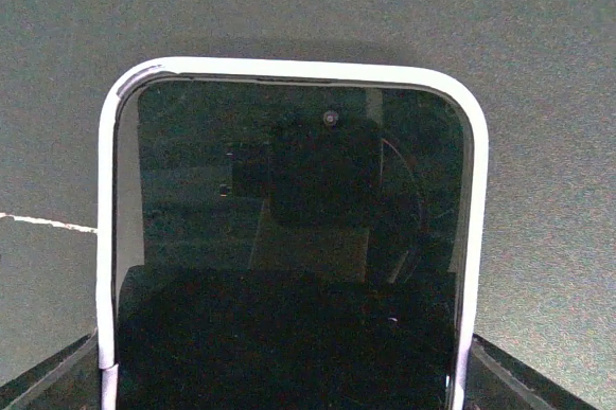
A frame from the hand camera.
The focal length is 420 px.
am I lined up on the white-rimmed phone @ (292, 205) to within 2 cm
No.
